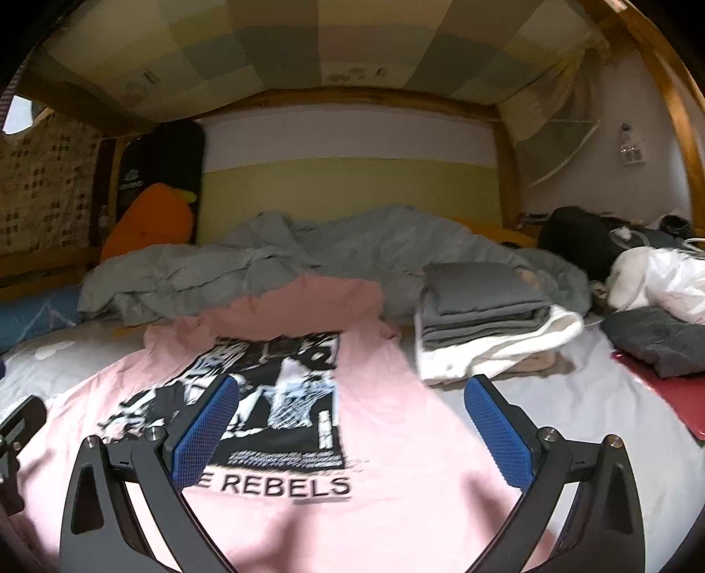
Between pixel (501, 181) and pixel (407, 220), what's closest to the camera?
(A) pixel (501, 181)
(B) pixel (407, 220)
(B) pixel (407, 220)

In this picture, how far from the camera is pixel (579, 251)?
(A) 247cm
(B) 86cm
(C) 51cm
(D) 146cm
(C) 51cm

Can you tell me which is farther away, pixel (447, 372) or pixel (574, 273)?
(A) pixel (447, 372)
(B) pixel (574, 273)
(B) pixel (574, 273)

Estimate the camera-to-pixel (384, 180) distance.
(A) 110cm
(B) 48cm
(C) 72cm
(A) 110cm

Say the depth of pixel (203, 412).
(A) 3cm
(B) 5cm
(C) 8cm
(C) 8cm

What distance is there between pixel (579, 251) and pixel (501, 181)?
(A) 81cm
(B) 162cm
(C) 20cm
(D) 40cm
(A) 81cm

